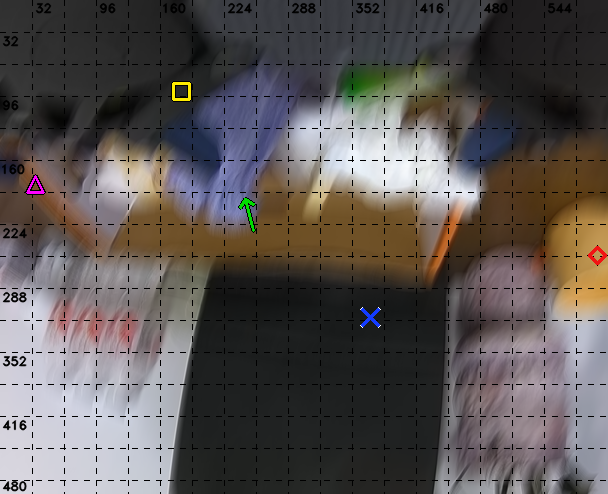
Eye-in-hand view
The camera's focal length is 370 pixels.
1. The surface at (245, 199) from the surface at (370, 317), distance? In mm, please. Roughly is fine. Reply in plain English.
Roughly 198 mm in a straight line.
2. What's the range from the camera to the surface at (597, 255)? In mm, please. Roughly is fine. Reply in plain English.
The surface at (597, 255) sits about 258 mm away.
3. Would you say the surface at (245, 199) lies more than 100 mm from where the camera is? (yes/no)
Yes.
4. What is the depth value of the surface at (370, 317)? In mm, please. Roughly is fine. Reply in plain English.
Estimated at 363 mm.
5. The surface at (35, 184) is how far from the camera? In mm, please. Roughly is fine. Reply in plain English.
The surface at (35, 184) sits about 254 mm away.
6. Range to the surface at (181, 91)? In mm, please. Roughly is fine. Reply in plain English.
Estimated at 71 mm.
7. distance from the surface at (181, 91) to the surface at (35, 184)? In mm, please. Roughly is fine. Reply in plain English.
Best guess: 275 mm.
